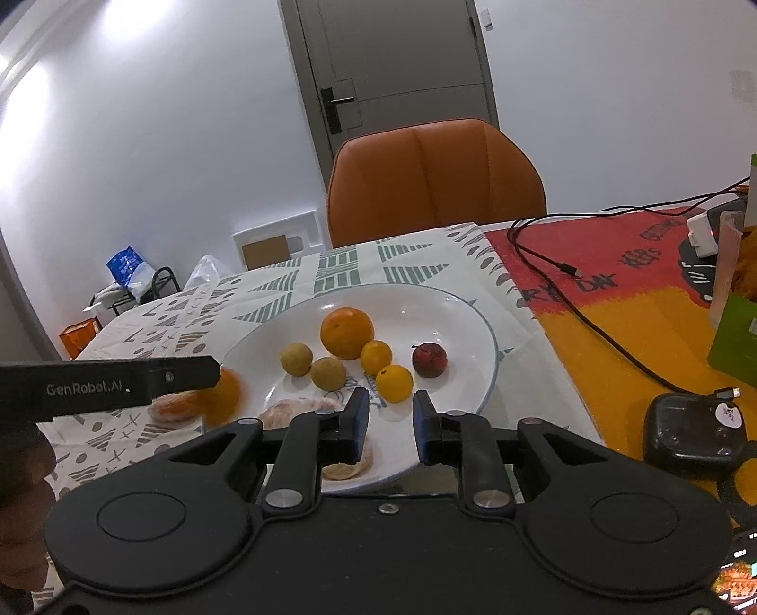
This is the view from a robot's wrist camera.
| the dark red fruit at pixel (429, 357) / the white plate at pixel (408, 314) distance | 6 cm |
| measured depth of the cloth at pixel (206, 319) | 40 cm |
